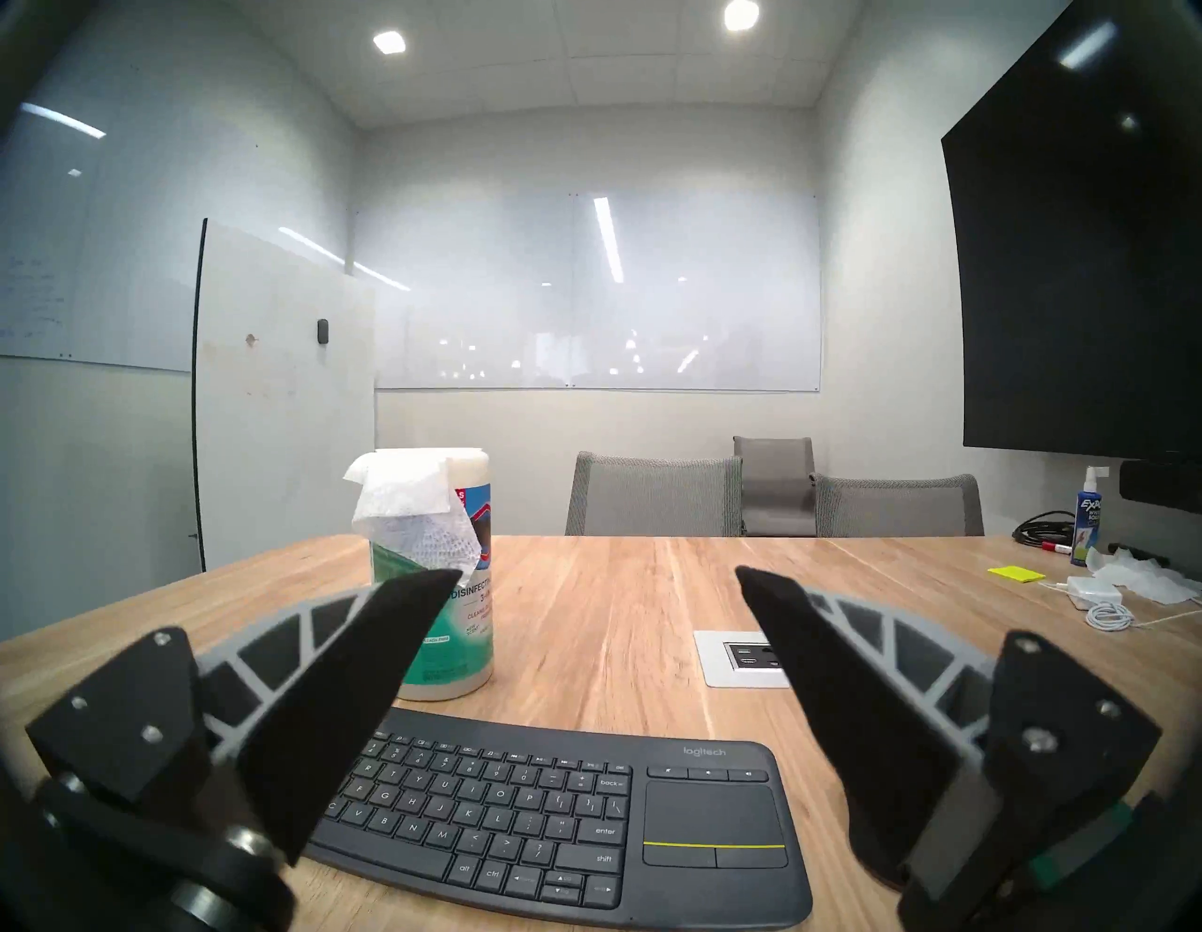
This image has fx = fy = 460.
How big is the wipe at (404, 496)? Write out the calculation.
Actual size ≈ 11.8 cm
Opposite edges: (348, 469), (475, 532)
Size in pixels = √((475 − 348)² + (532 − 469)²) = 142 px
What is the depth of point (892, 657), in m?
0.067
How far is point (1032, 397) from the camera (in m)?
0.909
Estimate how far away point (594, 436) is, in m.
2.765
